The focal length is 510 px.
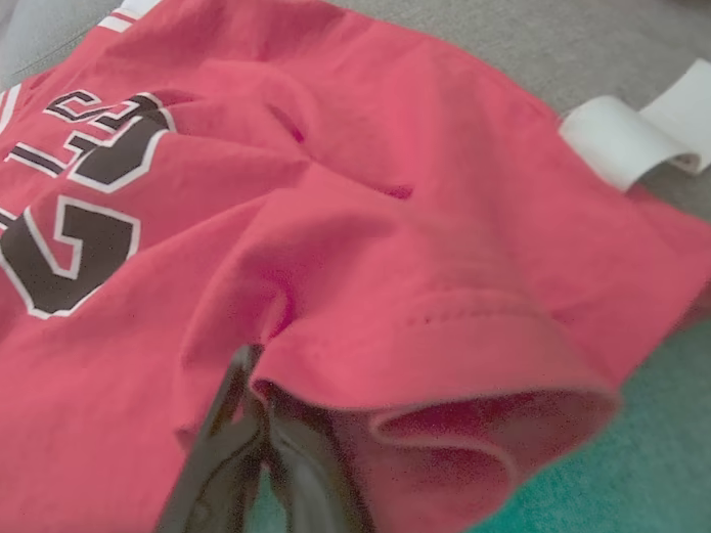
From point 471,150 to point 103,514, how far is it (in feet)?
0.462

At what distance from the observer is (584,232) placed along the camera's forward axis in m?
0.133

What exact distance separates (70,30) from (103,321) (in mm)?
533

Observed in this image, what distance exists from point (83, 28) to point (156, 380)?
1.797ft

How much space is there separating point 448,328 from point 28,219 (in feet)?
0.477

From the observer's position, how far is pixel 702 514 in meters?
0.107

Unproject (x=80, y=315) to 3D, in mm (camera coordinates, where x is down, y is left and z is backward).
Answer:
(14, 83, -141)

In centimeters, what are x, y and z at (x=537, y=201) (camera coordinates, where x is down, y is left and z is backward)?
(-1.6, -4.6, -14.3)

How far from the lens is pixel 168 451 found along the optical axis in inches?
4.81

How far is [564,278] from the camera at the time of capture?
12.6 cm

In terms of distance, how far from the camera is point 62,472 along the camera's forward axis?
0.123m

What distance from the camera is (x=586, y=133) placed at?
14.7 centimetres

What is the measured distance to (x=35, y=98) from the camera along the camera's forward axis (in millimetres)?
273

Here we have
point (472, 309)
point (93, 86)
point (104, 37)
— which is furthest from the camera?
point (104, 37)

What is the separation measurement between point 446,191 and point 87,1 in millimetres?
571

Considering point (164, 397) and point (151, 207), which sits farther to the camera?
point (151, 207)

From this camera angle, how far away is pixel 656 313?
113 mm

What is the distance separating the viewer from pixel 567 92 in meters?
0.174

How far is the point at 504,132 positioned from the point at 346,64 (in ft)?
0.248

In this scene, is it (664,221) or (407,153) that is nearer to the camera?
(664,221)

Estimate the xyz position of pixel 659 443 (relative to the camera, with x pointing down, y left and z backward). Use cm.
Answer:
(3.8, -6.4, -11.5)

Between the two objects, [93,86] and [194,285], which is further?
[93,86]

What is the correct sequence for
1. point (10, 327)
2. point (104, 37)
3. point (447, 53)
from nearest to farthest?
1. point (10, 327)
2. point (447, 53)
3. point (104, 37)
